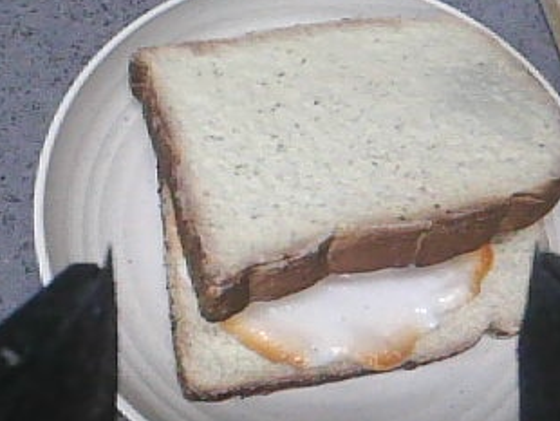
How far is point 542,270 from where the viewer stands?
10.7 cm

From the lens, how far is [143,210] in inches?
12.55

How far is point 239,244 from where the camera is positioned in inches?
10.44

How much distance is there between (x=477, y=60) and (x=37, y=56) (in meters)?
0.172

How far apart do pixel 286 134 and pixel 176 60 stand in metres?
0.053

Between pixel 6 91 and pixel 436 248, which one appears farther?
pixel 6 91

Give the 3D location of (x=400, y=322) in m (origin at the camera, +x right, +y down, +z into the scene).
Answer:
(0.039, 0.036, 0.292)

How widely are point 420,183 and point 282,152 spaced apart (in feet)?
0.150

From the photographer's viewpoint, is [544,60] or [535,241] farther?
[544,60]

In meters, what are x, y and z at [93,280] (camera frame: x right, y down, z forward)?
(-0.021, 0.008, 0.105)

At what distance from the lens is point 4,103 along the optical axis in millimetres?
335

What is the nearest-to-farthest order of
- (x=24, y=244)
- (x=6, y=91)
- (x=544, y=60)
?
(x=24, y=244), (x=6, y=91), (x=544, y=60)

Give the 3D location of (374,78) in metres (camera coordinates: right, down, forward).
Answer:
(0.034, -0.047, 0.312)

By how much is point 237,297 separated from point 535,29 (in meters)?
0.201

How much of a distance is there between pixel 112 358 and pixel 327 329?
180 millimetres

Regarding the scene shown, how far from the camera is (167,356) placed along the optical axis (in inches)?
11.64

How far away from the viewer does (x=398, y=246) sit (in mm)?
281

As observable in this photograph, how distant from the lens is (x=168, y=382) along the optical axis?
0.291 meters

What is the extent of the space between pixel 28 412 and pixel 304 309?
20.3 centimetres

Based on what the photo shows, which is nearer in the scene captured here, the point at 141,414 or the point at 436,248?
the point at 141,414

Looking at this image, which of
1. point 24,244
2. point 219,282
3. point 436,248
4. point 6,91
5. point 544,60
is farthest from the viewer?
point 544,60

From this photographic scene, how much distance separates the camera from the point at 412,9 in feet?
1.150

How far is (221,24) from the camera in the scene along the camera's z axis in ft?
1.128
